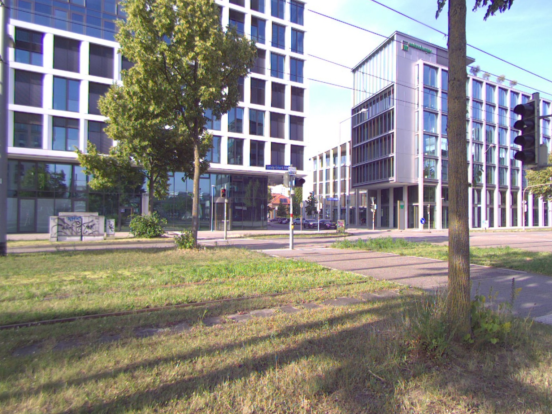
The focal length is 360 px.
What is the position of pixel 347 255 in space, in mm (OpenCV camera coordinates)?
(2313, 1482, 11371)

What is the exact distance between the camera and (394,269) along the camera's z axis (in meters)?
8.56

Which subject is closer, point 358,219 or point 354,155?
point 354,155

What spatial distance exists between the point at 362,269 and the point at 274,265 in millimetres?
2102

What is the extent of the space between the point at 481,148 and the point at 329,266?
6328 centimetres

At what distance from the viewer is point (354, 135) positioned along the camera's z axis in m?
64.7

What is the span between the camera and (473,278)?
24.0 ft

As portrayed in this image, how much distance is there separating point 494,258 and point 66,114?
3428 cm

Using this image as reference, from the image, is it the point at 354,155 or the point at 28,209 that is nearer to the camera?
the point at 28,209

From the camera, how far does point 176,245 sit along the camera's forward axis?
1296 cm

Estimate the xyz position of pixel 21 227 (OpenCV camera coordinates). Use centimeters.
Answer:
(-2257, 176, 3211)

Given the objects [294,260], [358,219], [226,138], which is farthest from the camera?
[358,219]

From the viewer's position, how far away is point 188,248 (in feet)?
41.9

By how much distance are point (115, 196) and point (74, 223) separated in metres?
15.6

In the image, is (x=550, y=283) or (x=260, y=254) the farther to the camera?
(x=260, y=254)

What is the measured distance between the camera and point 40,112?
30943mm

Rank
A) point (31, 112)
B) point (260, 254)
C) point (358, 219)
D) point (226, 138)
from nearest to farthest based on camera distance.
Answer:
point (260, 254) < point (31, 112) < point (226, 138) < point (358, 219)

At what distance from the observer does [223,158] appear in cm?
3857

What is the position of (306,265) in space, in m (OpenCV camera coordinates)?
(0.77, 1.40, 8.80)

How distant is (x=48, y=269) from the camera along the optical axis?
27.8 feet

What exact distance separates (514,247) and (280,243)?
31.0 ft

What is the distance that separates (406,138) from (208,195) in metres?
31.6

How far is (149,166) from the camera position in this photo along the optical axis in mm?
23027
